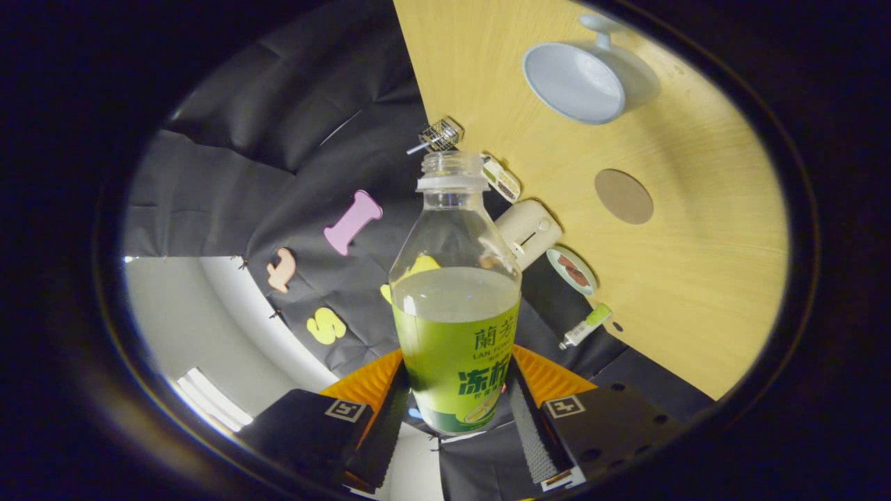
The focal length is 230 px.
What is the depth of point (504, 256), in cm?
9.6
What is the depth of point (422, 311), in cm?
8.7
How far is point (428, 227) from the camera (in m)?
0.10
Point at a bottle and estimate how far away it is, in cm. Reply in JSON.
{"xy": [456, 275], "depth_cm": 8.7}
